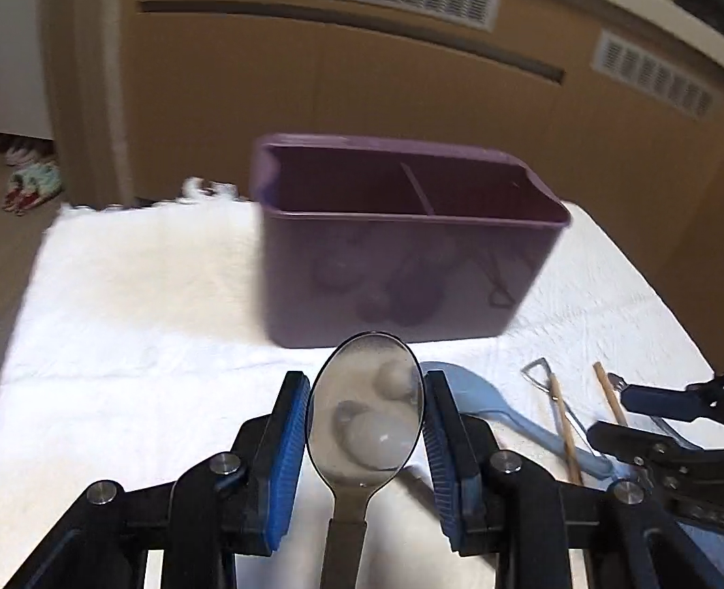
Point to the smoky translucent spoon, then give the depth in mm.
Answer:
(364,412), 111 mm

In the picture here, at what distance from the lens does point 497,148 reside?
74.9cm

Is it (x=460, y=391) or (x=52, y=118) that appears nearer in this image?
(x=460, y=391)

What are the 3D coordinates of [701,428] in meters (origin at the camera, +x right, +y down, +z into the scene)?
(0.293, 0.121, 0.261)

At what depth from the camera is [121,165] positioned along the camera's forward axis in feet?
3.044

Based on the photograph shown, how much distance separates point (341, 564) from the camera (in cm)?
10.0

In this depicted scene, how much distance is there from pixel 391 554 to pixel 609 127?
79.6 cm

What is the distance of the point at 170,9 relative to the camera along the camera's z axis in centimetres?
66.5

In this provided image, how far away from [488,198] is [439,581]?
255mm

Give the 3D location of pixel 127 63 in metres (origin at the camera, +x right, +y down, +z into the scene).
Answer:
(-0.553, -0.533, 0.760)

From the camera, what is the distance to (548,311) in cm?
33.2

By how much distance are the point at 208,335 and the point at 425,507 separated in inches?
6.71

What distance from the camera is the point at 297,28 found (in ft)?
2.188

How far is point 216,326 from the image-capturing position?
268 millimetres

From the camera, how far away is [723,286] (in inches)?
24.62

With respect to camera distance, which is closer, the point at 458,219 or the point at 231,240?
the point at 458,219

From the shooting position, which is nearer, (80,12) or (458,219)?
(458,219)

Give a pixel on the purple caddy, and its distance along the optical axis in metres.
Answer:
(404, 247), 0.220 metres

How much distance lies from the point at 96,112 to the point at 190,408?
2.894 feet
